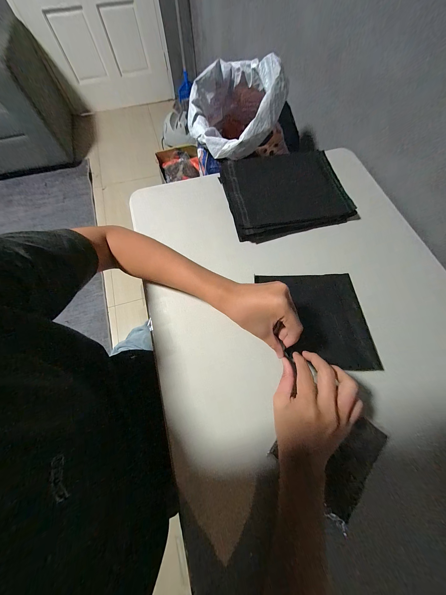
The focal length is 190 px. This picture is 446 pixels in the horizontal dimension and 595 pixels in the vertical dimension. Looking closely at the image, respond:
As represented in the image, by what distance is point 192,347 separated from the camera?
334mm

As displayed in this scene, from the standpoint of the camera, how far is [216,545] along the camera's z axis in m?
0.240

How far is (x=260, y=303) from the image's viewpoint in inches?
10.21

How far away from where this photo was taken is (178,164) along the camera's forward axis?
855 millimetres

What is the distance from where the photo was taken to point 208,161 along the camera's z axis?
53.3 centimetres

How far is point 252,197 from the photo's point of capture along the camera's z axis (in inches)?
16.90

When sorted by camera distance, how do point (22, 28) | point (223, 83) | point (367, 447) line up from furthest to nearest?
1. point (22, 28)
2. point (223, 83)
3. point (367, 447)

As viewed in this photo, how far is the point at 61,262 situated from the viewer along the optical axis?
26.2cm

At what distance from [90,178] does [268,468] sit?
6.639 feet

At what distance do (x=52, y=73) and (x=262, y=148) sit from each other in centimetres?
202.5

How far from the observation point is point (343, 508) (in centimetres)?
24.7

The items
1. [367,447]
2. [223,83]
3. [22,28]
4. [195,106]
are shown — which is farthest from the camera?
[22,28]

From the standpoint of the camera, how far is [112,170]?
1.549 m

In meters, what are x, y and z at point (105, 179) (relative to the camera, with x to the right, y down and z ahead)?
(-0.932, -0.936, 1.513)

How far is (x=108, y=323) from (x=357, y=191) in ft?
4.151

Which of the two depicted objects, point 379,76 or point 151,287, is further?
point 379,76

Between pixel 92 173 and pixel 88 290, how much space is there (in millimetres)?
1032

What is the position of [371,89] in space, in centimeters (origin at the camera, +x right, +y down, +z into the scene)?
(43.4, -60.8, 55.8)

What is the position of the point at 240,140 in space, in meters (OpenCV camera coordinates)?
(0.040, -0.364, 0.444)

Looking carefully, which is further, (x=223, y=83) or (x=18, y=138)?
(x=18, y=138)

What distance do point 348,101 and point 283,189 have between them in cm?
50.6

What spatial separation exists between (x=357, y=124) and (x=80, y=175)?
176.2 cm
